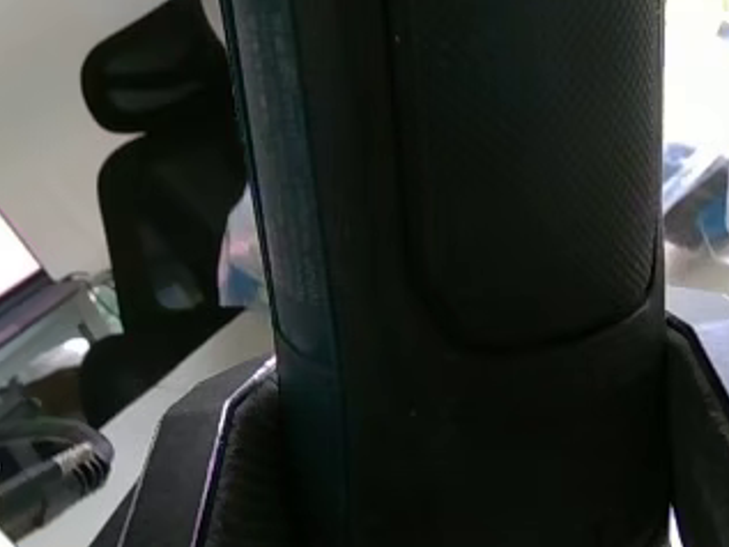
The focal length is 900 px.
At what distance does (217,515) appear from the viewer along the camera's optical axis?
0.07 metres

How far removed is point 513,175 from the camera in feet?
0.22

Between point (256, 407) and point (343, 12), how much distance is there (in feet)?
0.12

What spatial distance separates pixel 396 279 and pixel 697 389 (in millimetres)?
27

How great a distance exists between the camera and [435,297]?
0.07 meters

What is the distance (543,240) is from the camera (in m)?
0.07

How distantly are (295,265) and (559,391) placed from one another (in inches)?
0.94

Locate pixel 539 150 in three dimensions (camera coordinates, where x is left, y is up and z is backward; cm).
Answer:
(-1.3, 0.9, -6.7)

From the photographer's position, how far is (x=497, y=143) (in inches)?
2.59

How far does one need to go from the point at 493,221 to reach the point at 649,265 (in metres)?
0.02

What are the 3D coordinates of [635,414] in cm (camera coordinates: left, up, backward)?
(-2.4, -1.2, -7.7)

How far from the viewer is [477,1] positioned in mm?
63

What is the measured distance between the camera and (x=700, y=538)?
0.244 ft

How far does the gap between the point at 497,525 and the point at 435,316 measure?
0.02 meters

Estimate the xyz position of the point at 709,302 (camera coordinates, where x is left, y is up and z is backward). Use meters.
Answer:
(-0.033, -0.003, -0.084)

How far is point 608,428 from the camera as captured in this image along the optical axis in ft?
0.25

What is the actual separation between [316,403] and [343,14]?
32 mm

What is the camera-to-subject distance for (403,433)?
0.241 ft
